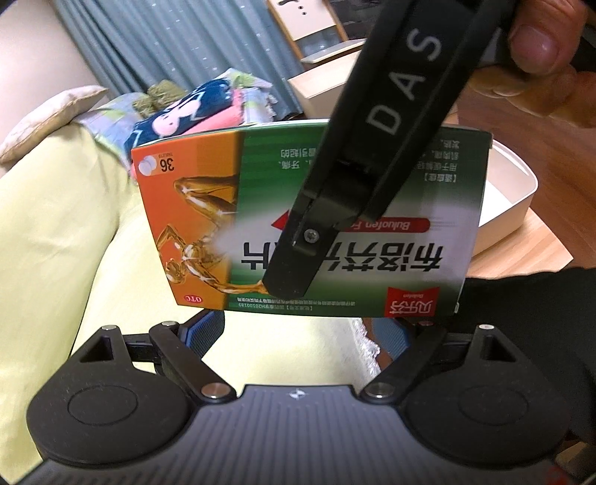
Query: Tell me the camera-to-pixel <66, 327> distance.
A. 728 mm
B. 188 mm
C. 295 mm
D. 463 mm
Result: D. 463 mm
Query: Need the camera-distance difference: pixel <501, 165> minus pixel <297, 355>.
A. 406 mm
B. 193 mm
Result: B. 193 mm
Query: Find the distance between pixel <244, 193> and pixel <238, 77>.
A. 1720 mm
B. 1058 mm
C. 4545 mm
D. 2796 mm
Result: A. 1720 mm
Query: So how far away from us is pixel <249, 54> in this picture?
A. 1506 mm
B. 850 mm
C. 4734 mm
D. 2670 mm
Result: A. 1506 mm
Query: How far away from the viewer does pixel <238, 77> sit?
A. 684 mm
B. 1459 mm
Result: B. 1459 mm
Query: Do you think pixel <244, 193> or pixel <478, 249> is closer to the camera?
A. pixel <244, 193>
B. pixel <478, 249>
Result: A. pixel <244, 193>
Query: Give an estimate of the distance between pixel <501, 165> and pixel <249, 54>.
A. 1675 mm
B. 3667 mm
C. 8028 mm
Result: A. 1675 mm
